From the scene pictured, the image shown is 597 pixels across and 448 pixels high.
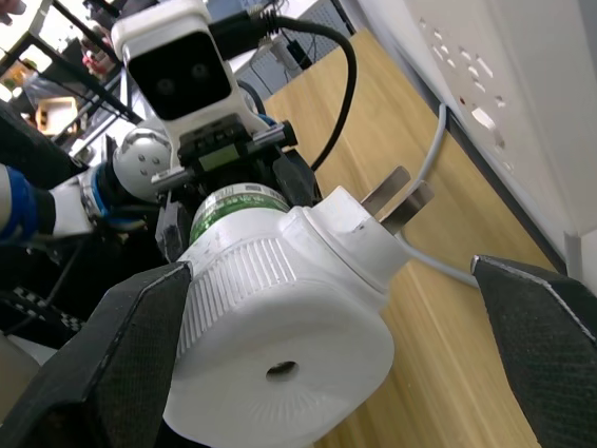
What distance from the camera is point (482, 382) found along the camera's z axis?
29.4cm

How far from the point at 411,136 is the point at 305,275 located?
1.301 ft

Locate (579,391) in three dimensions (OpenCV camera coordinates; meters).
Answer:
(0.045, 0.027, 0.064)

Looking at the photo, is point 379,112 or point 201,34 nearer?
point 201,34

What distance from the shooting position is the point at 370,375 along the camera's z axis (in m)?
0.117

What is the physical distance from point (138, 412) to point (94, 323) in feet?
0.056

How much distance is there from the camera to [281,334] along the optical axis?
9.8 cm

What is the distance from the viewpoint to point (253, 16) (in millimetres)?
199

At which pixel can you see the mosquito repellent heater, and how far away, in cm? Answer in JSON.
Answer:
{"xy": [289, 341], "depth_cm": 10.0}

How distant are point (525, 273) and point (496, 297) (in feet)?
0.049

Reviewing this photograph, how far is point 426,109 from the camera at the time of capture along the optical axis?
0.469 meters

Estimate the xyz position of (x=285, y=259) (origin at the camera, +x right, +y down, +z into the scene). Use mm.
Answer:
(-3, 9, 103)

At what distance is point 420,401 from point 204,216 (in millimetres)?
245

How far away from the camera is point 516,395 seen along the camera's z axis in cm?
8.7

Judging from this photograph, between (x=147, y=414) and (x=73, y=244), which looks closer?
(x=147, y=414)

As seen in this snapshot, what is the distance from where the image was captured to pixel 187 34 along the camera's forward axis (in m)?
0.183

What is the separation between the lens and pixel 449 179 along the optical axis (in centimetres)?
40.1
